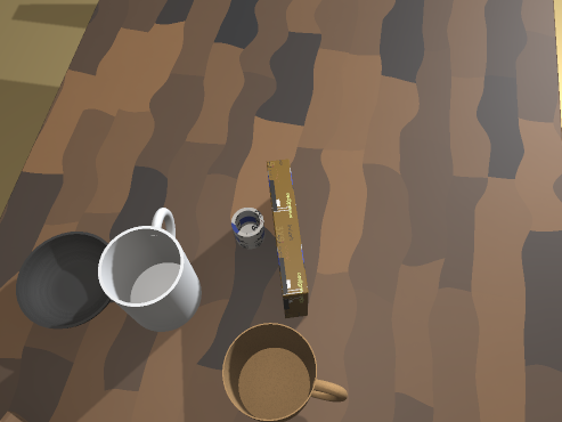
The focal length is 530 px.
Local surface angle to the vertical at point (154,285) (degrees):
90
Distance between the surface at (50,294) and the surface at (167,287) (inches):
5
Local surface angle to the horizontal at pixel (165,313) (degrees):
90
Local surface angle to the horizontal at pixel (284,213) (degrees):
0
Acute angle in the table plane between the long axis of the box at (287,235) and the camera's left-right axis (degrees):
83
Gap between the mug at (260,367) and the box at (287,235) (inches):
1
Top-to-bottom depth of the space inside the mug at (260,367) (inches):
3
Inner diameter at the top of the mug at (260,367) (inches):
3
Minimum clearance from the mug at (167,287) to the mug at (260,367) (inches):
3
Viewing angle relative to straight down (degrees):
26
